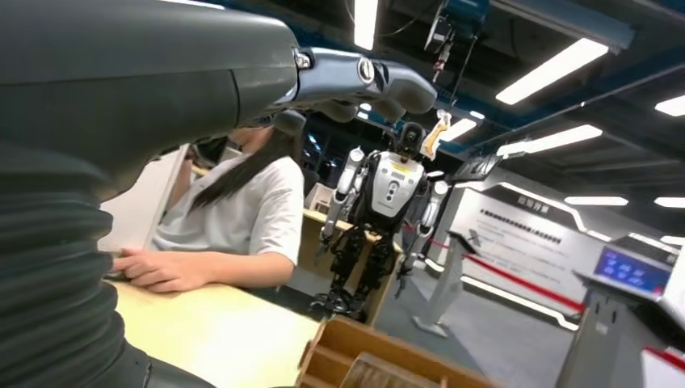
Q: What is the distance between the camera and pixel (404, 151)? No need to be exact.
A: 2.15 meters or so.
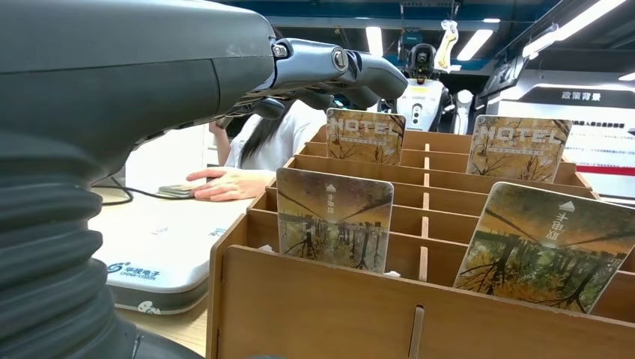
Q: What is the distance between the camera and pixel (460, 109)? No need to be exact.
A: 2.01 meters or so.
